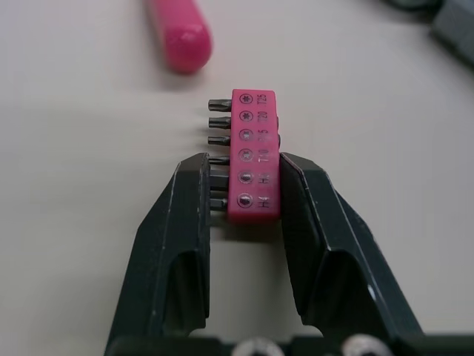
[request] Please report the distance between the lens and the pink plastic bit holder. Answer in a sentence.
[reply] In camera coordinates, the pink plastic bit holder has a depth of 0.098m.
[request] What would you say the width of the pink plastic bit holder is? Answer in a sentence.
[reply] To grasp the pink plastic bit holder, the gripper must open about 0.016m.
